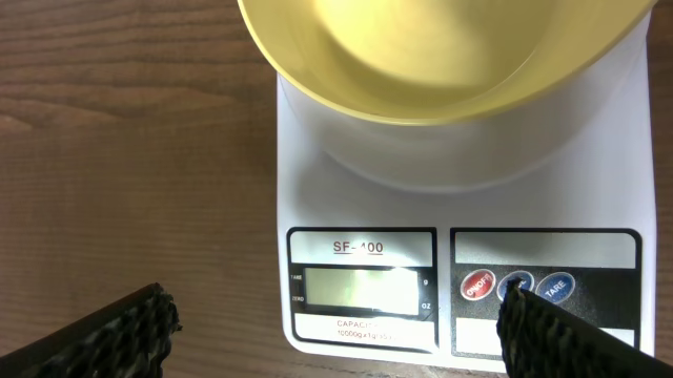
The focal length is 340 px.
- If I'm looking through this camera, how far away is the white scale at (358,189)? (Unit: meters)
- ~0.153 m
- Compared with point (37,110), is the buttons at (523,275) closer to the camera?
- yes
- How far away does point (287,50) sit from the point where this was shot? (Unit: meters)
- ~0.108 m
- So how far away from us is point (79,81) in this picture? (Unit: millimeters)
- ~229 mm
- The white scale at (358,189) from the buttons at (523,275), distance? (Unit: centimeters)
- ~7.6 cm
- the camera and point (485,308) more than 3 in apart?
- yes
